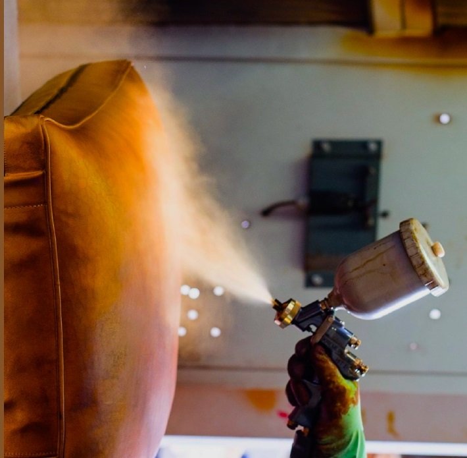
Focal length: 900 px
the metal paint canister seen at (390, 273) width, estimated: 8.4 centimeters
the electrical box on wall seen at (339, 203) - width: 13.3 centimeters
est. length of the electrical box on wall seen at (339, 203): 27.8 centimeters
estimated width of the spray gun handle seen at (308, 409): 2.7 centimeters
the metal paint canister seen at (390, 273) real-world length: 15.3 centimeters
